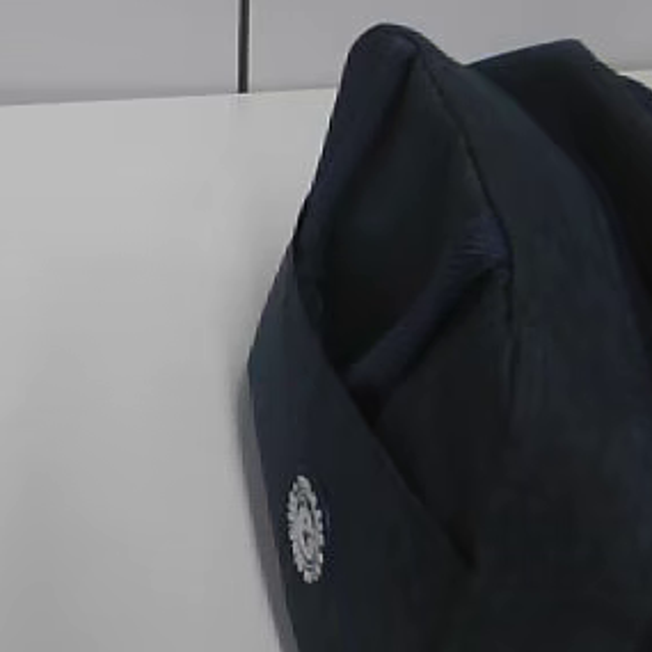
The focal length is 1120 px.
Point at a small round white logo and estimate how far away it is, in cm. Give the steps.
Location: (307, 525)
Edge pixels: (300, 476), (312, 581)
Size in pixels = √((312 − 300)² + (581 − 476)²) = 106 px
Actual size ≈ 3.2 cm
Depth = focal length × actual size ÷ size in pixels = 1120 × 3.2 ÷ 106 = 33.8 cm
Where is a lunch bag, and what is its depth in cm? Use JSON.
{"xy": [531, 442], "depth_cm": 25.1}
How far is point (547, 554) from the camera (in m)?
0.254
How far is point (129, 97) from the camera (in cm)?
63.4
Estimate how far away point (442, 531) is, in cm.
27.4
